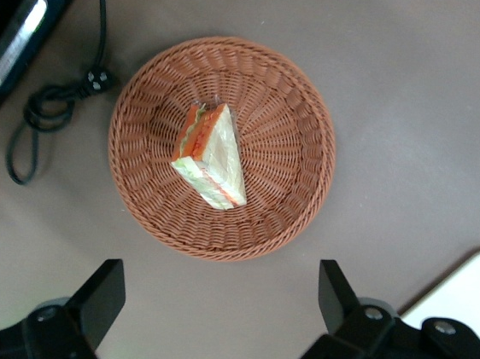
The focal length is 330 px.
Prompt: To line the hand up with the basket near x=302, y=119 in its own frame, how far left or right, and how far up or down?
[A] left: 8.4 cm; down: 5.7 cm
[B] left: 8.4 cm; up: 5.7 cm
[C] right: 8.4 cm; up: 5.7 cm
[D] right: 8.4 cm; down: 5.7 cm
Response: C

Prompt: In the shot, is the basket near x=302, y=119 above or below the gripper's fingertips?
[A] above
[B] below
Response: A

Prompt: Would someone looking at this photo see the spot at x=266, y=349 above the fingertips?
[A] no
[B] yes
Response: A

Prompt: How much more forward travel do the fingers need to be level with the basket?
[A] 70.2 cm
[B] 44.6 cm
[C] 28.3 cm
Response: C

